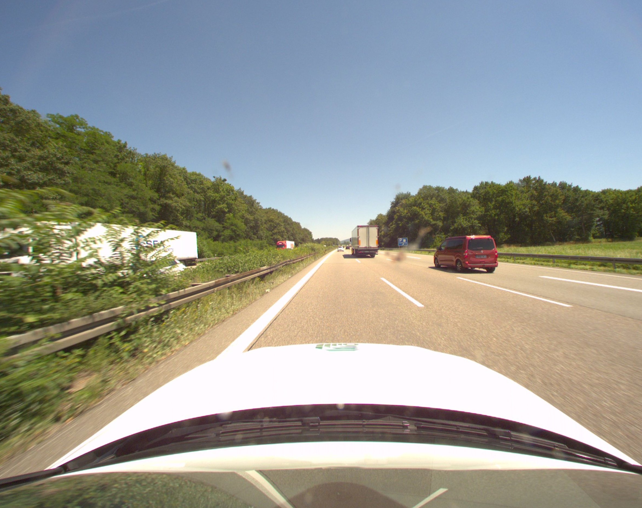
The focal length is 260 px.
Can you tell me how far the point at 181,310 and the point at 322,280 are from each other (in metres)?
6.91

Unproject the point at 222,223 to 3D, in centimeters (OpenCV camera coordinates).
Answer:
(-2775, -859, 7604)

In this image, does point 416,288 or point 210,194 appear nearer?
point 416,288

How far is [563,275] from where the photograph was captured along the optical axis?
11.6 meters

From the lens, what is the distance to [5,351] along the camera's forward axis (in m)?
2.18

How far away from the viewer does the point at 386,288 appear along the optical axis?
9179mm

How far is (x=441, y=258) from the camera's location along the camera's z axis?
16.7 metres

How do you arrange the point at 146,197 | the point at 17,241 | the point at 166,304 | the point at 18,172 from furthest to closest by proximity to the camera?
the point at 146,197, the point at 18,172, the point at 166,304, the point at 17,241

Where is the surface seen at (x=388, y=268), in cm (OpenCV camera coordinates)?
(440, 93, 1698)

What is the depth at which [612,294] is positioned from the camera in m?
7.20

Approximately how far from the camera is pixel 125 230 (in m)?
4.15

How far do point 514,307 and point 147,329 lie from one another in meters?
7.40

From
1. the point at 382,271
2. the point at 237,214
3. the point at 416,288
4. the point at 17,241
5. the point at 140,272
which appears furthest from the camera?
the point at 237,214

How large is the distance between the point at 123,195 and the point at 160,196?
24.1 m

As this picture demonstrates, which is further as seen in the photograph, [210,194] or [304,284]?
[210,194]

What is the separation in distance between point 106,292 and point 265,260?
316 inches

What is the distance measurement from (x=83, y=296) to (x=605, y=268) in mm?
20691

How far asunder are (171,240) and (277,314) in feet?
8.71

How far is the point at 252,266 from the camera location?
34.3 feet

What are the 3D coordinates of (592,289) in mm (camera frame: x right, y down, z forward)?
(8678, 1114, 8080)

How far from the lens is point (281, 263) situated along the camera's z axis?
15385mm

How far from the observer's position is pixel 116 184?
144 ft

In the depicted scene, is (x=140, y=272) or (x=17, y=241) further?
(x=140, y=272)
